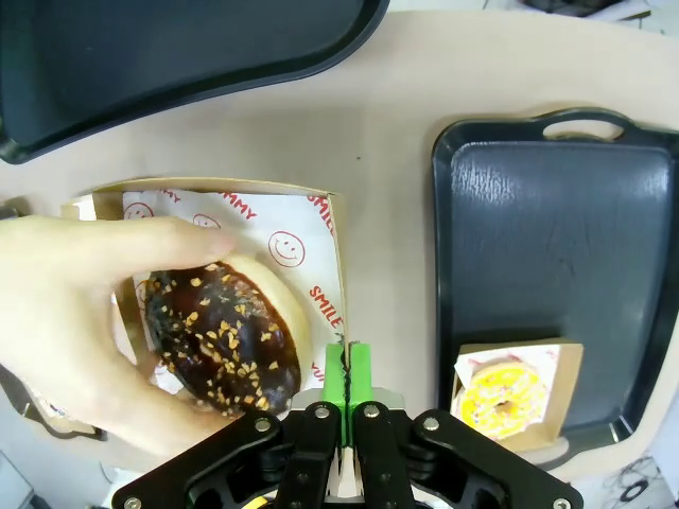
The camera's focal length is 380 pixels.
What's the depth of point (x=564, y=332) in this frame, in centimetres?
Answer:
Seen from the camera, point (x=564, y=332) lies at a depth of 35.4cm.
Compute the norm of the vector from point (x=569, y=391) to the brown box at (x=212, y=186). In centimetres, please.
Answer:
Point (x=569, y=391) and the brown box at (x=212, y=186) sit about 39.1cm from each other.
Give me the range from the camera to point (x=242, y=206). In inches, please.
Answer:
The range from the camera to point (x=242, y=206) is 6.2in.
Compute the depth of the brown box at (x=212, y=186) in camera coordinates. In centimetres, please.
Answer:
From the lens, the brown box at (x=212, y=186) is about 15.7cm away.
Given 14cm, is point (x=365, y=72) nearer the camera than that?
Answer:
No
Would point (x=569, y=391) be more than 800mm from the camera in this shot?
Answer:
No
